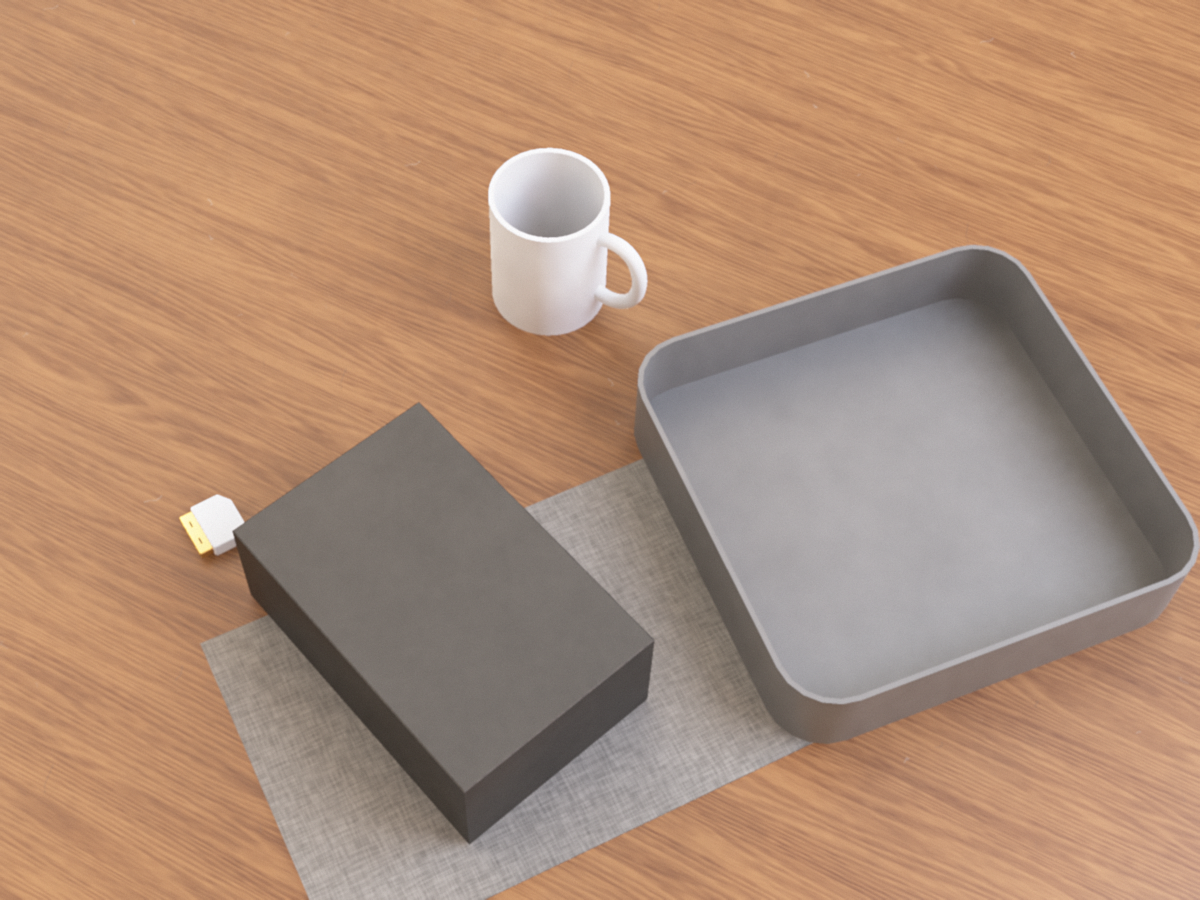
The mug at pixel <554, 267> lies at a distance from the plug at pixel <212, 525> of about 11.0in.
The estimated depth of the bin at pixel <907, 490> from the camera is 46.9in.
The real-world distance between the surface at <403, 665> and the bin at pixel <907, 490> is approximately 14.6in.
The camera is separated from the mug at pixel <554, 267> by 46.9in.
